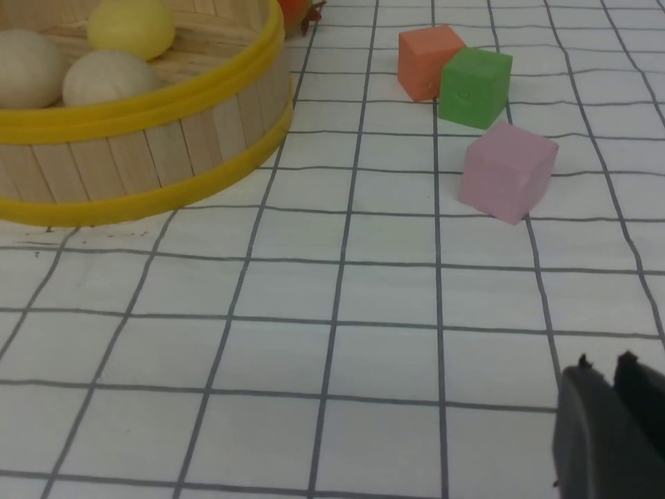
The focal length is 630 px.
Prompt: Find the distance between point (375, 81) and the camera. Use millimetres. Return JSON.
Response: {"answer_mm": 446}

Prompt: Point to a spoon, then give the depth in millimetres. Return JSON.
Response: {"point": null, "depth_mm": null}

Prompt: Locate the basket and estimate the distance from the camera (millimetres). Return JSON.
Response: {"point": [107, 163], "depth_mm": 318}

